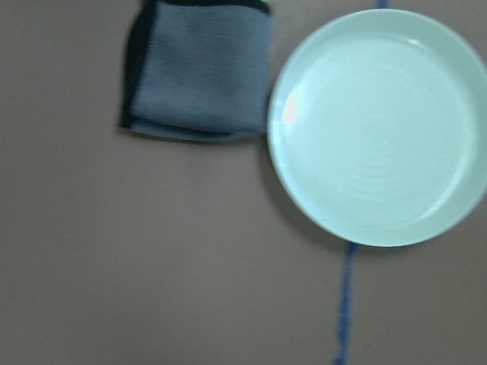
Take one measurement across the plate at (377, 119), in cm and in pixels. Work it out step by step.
Physical size ≈ 19.0 cm
Opposite edges: (377, 9), (377, 245)
Apparent size = 245 - 9 = 236 px
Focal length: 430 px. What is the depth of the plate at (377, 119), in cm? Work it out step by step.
Distance from the camera = focal length × physical size / apparent size = 430 × 19.0 / 236 = 34.6 cm
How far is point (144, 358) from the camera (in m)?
0.33
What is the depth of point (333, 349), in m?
0.34
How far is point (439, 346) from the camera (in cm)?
35.0
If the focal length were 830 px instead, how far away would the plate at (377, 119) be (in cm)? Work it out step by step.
Distance from the camera = focal length × physical size / apparent size = 830 × 19.0 / 236 = 66.8 cm
